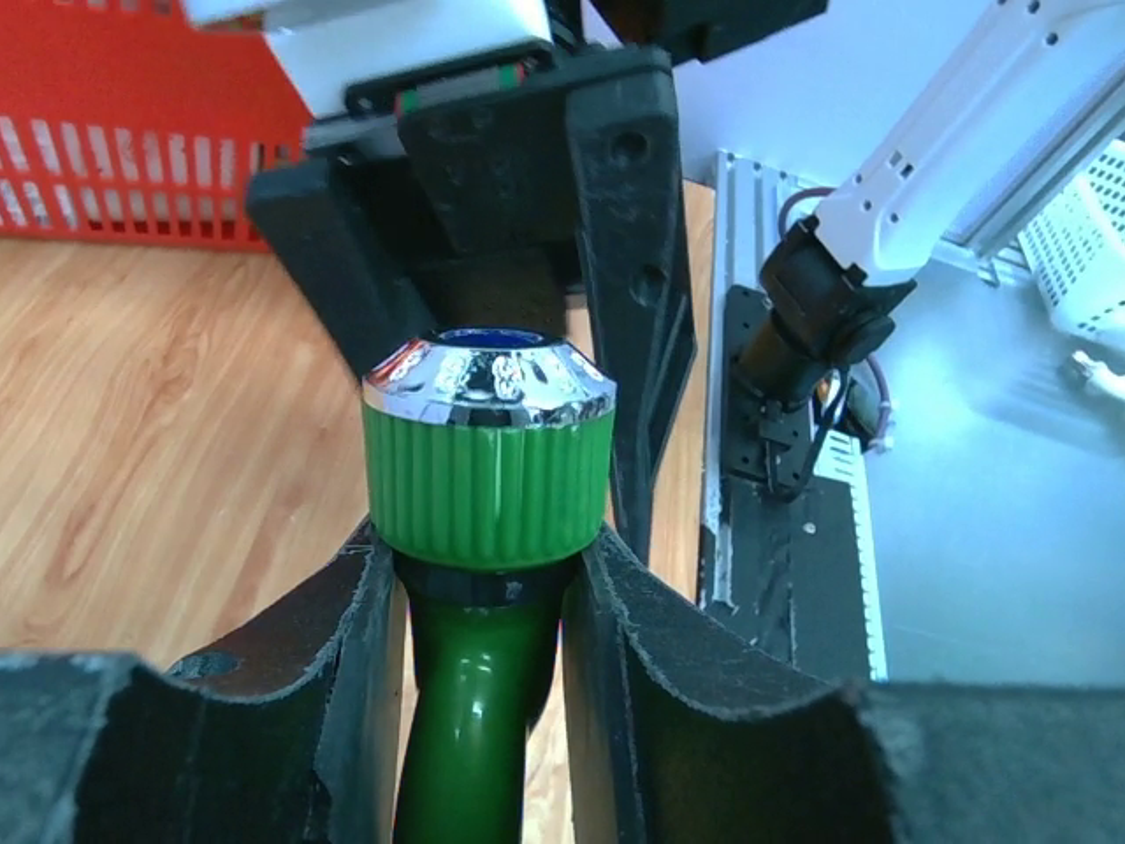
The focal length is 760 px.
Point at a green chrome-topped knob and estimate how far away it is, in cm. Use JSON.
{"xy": [489, 403], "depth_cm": 10.7}
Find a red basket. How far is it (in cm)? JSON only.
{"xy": [39, 118], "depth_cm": 43.3}
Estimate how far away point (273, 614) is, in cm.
9.2
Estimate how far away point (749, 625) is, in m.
0.48
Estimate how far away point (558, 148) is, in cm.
16.9
